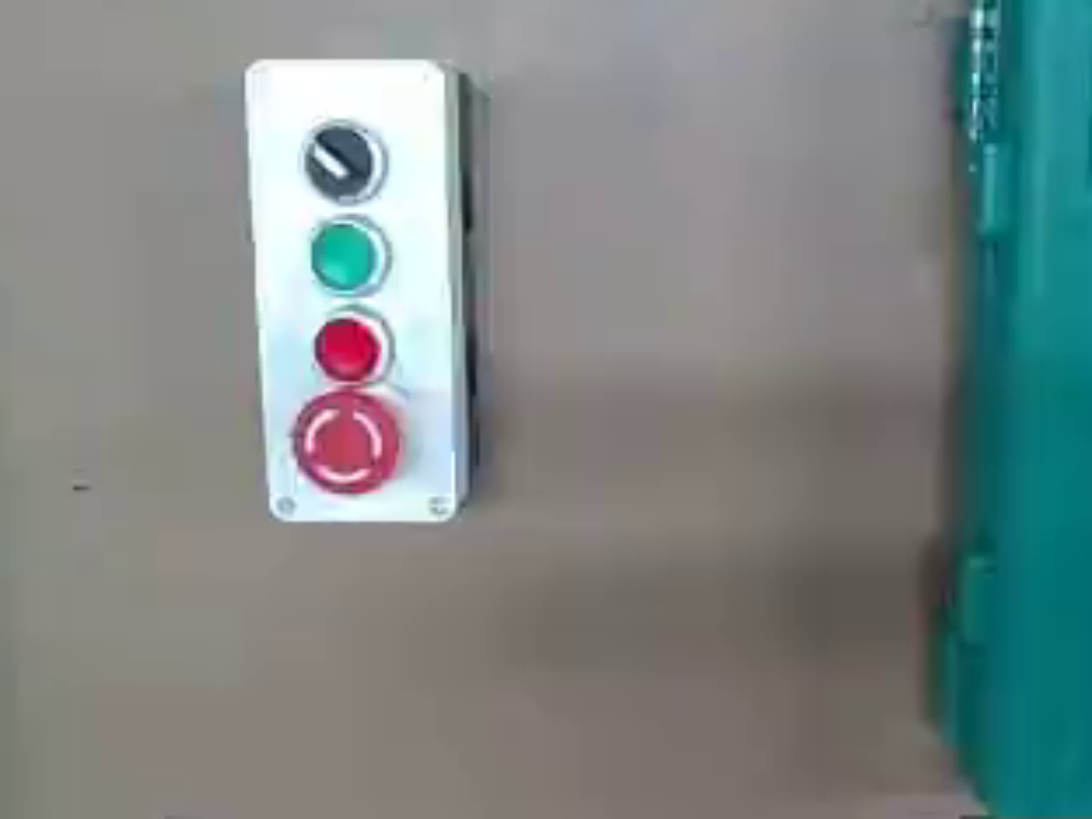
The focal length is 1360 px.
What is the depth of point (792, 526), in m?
0.581
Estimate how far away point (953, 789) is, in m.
0.607
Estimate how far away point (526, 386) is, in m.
0.568
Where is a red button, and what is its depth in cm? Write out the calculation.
Location: (348, 435)
Edges: (326, 398), (371, 489)
Span in pixels = √((371 - 326)² + (489 - 398)²) = 102 px
Actual span ≈ 3.6 cm
Distance from the camera = focal length × actual span / span in pixels = 1360 × 3.6 / 102 = 48.0 cm
